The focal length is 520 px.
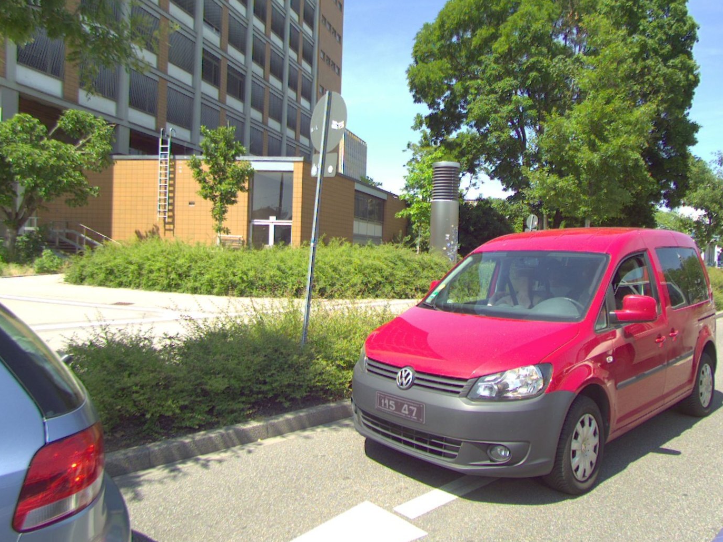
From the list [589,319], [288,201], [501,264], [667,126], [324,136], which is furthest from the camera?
[667,126]

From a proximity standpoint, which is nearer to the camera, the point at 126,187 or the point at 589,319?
the point at 589,319

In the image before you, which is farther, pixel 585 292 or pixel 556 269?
pixel 556 269

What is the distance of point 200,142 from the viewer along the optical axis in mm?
16152

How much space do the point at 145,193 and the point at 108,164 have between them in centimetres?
404

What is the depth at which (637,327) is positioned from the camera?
4126 millimetres

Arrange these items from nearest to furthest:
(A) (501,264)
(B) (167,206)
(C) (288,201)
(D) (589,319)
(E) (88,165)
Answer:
(D) (589,319) → (A) (501,264) → (E) (88,165) → (B) (167,206) → (C) (288,201)

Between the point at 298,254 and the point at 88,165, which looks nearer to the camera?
the point at 298,254

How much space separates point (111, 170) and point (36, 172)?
5.33 meters

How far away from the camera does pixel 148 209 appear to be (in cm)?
2356

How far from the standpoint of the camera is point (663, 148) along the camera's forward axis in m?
29.9

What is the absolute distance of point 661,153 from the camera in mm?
32653

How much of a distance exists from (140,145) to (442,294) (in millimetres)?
31622

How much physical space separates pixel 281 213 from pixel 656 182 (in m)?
19.9

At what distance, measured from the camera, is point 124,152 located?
91.3ft

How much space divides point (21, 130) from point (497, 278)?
2118 cm

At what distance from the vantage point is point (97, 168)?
19407 millimetres

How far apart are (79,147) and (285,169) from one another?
8.78 m

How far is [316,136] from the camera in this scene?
5423 millimetres

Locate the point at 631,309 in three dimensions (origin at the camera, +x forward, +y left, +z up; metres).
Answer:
(3.91, -1.94, -0.26)

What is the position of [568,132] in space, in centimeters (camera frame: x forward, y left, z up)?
(1070, -415, 268)

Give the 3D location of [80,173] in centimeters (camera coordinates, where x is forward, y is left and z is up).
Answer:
(2009, 1121, 371)

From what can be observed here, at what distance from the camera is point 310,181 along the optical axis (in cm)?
2293
